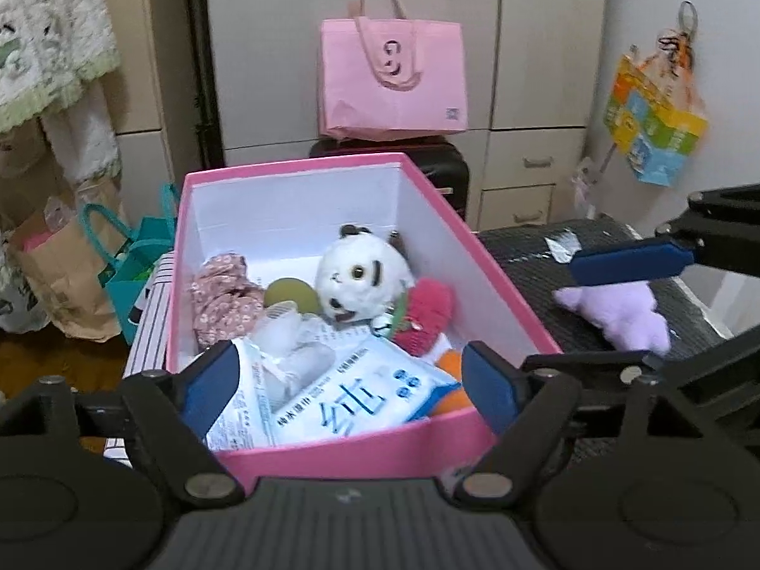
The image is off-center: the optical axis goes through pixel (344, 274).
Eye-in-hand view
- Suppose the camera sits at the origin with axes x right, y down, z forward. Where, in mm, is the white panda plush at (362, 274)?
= (14, 27, 371)
